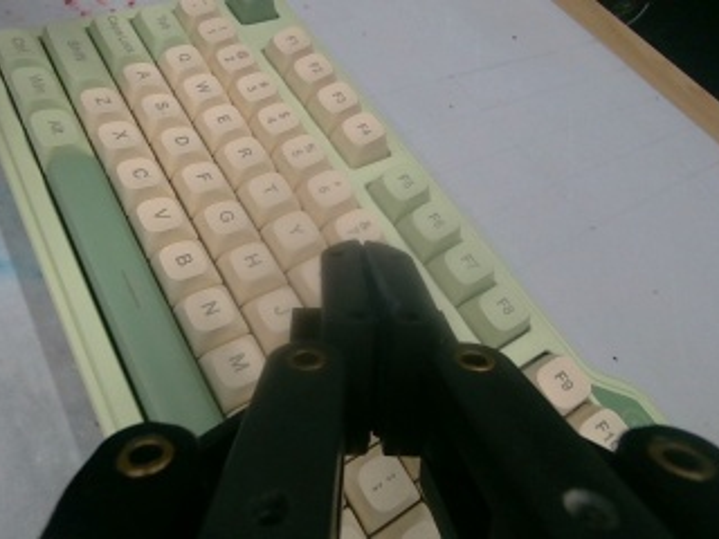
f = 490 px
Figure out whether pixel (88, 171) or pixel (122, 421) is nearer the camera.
pixel (122, 421)

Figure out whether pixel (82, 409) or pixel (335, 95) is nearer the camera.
pixel (82, 409)

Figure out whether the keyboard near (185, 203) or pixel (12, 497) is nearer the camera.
pixel (12, 497)

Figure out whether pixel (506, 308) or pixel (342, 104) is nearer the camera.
pixel (506, 308)

